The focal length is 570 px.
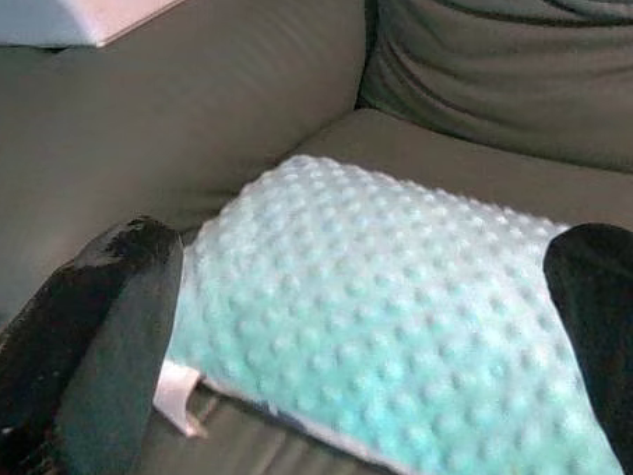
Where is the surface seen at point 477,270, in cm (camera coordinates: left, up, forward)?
(-10.2, -2.0, 36.2)

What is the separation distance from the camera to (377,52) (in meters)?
0.708

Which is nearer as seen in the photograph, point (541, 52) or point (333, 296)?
point (333, 296)

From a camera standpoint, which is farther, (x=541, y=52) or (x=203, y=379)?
(x=541, y=52)

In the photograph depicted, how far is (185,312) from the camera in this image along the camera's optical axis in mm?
402

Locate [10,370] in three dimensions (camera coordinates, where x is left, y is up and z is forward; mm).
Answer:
(33, -14, 63)

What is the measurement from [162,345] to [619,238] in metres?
0.076

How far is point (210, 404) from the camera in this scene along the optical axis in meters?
0.427

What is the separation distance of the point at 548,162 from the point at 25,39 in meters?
0.603

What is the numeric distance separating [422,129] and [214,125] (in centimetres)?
24.9

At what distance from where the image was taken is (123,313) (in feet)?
0.243

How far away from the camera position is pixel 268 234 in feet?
1.386

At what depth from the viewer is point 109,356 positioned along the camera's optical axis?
0.070 metres

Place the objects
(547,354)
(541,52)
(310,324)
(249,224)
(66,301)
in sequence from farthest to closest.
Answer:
1. (541,52)
2. (249,224)
3. (310,324)
4. (547,354)
5. (66,301)

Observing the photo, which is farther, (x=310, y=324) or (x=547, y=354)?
(x=310, y=324)

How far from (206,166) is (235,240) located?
181 millimetres

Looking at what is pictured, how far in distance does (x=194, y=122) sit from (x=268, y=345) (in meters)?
0.285

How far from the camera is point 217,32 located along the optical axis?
0.626 metres

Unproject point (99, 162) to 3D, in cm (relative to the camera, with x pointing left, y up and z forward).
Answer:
(19.5, 6.8, 51.3)

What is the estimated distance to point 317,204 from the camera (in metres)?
0.438

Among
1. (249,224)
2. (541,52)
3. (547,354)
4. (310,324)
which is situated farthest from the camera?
(541,52)

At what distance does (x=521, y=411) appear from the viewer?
1.007ft

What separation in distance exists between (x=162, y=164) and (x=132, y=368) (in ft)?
1.602
